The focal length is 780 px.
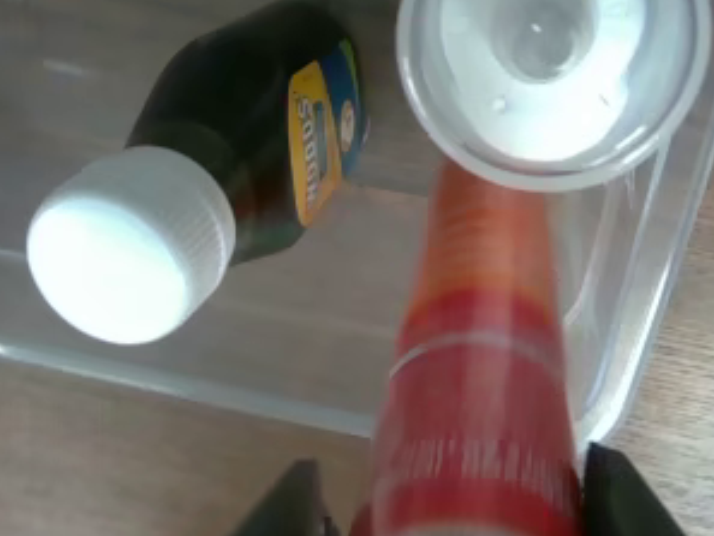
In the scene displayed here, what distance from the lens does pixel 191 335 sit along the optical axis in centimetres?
28.2

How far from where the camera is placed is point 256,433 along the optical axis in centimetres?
29.6

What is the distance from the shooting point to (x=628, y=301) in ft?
0.774

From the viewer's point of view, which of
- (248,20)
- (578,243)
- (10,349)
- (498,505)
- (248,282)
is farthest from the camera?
(10,349)

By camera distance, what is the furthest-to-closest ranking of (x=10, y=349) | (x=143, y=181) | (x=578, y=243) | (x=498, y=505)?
(x=10, y=349) → (x=578, y=243) → (x=143, y=181) → (x=498, y=505)

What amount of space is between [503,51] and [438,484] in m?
0.055

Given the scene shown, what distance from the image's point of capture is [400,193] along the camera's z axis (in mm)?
239

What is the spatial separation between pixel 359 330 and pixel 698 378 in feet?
0.362

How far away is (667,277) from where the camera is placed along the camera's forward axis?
230mm

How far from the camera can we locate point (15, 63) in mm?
251

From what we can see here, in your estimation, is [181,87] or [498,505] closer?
[498,505]

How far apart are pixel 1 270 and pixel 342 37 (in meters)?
0.159

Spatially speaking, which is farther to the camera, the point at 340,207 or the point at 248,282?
the point at 248,282

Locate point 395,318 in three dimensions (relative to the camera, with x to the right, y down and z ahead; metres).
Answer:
(0.013, 0.016, 0.259)

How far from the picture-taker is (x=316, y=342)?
0.271m

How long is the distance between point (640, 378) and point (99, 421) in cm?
20.1

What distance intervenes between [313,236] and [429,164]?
0.151 ft

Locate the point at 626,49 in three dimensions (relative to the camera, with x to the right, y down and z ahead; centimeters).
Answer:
(3.4, -2.8, 9.5)

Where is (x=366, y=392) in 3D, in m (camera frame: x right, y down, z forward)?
(0.004, 0.043, 0.276)

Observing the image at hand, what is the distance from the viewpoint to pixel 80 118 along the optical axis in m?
0.254

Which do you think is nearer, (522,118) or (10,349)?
(522,118)

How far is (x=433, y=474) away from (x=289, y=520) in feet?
0.051

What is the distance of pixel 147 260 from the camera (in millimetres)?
131
